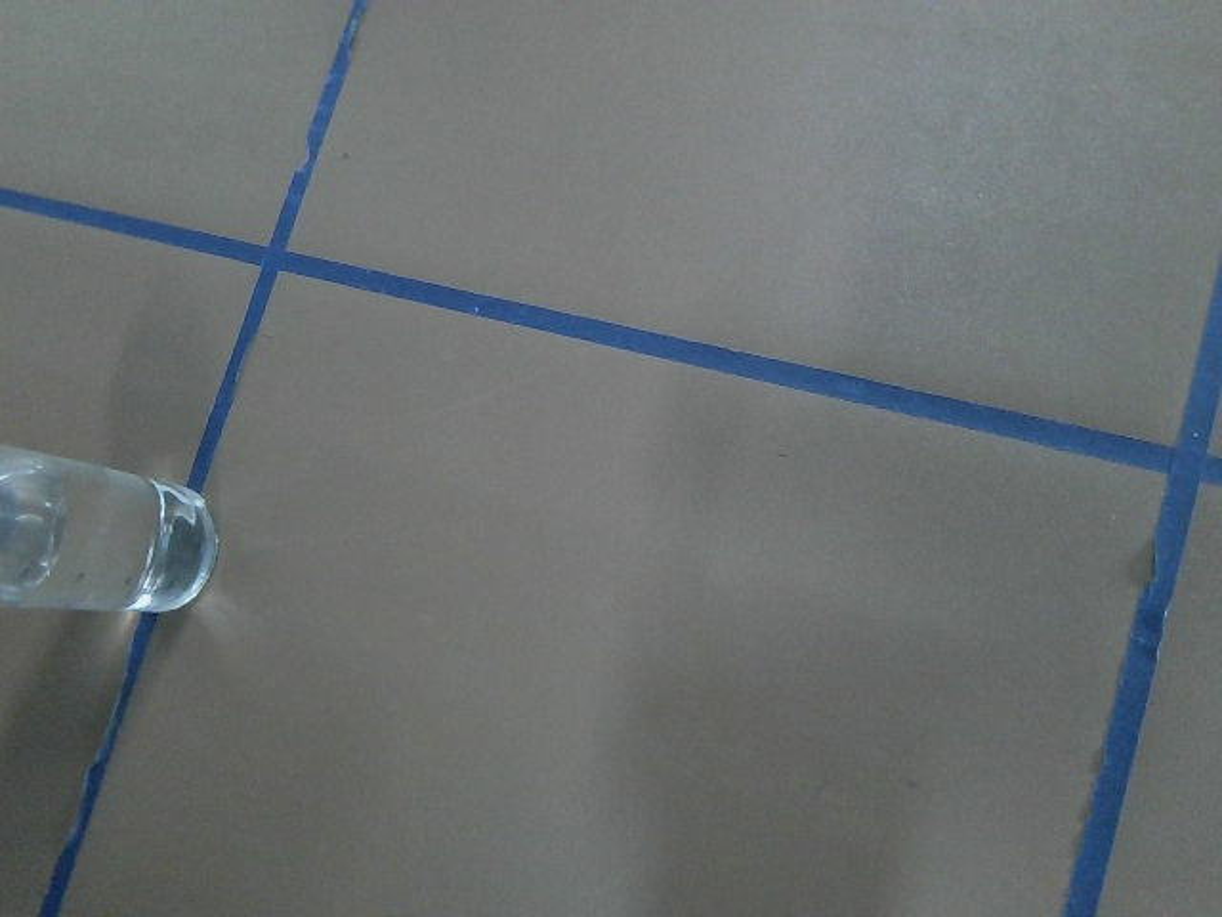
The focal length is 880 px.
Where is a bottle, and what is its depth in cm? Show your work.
Pixel: (96, 539)
Endpoints: (103, 610), (110, 469)
Apparent size = sqrt((110 - 103)**2 + (610 - 469)**2) = 141 px
Physical size ~ 5.8 cm
Depth = focal length * physical size / apparent size = 880 * 5.8 / 141 = 36.2 cm
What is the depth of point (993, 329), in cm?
34.0
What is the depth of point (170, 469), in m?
0.424
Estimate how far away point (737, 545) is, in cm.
35.2
